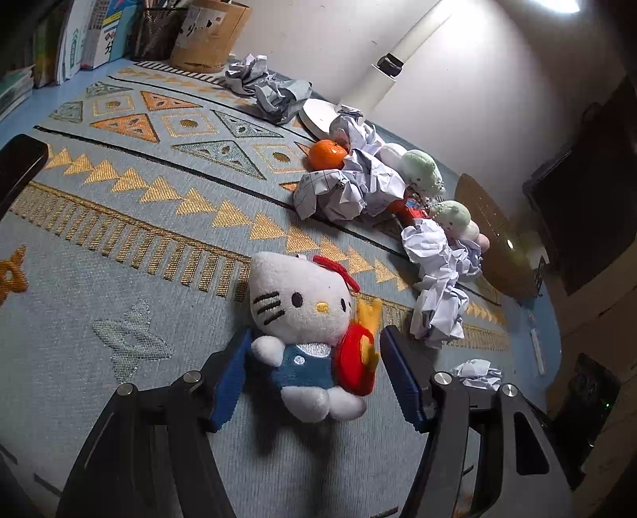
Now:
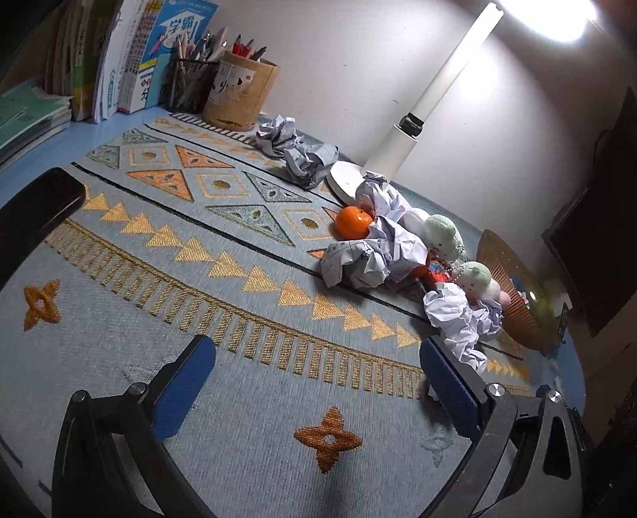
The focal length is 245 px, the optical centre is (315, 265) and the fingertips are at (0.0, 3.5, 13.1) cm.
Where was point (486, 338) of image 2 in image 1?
[465, 279]
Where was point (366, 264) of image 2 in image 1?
[341, 194]
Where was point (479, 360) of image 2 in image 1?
[461, 298]
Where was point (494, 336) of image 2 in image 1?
[472, 278]
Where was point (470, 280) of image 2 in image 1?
[449, 218]
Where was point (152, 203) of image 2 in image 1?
[116, 148]
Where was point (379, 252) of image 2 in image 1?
[355, 183]
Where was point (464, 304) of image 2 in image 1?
[443, 241]
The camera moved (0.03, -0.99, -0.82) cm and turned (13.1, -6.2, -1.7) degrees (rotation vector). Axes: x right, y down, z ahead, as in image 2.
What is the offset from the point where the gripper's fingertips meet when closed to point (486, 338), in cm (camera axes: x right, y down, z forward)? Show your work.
Match in image 1: (465, 279)
Lens distortion: too large to triangulate
Depth ≈ 22.4 cm
Right of the camera ≈ 19.8 cm
Down from the camera ≈ 8.4 cm
From the fingertips = (right, down, depth) − fingertips = (19.8, 8.4, 22.4) − (0.0, 3.5, 13.1) = (19.8, 4.9, 9.3) cm
Between the fingers? no
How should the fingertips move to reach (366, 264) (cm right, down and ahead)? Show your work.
Match in image 1: (341, 194)
Lens distortion: too large to triangulate
Depth ≈ 18.5 cm
Right of the camera = (x − centre x) × depth ÷ focal length = (366 − 315) × 18.5 ÷ 245 = 3.9 cm
Down from the camera = (y − centre y) × depth ÷ focal length = (264 − 265) × 18.5 ÷ 245 = -0.1 cm
From the fingertips = (right, down, depth) − fingertips = (3.9, -0.1, 18.5) − (0.0, 3.5, 13.1) = (3.9, -3.6, 5.4) cm
Between the fingers? no
